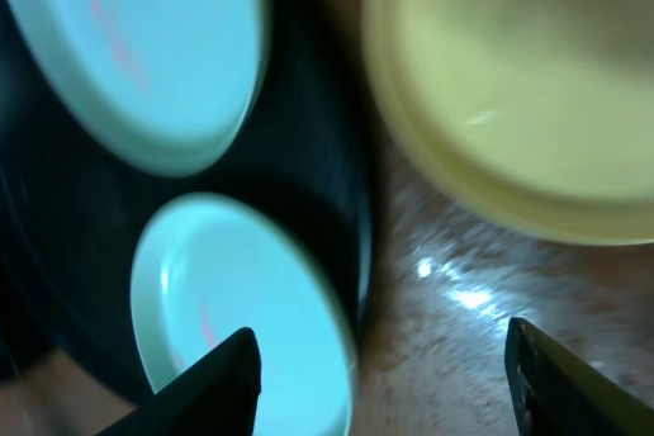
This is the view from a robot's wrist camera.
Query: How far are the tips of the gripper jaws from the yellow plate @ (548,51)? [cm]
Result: 14.1 cm away.
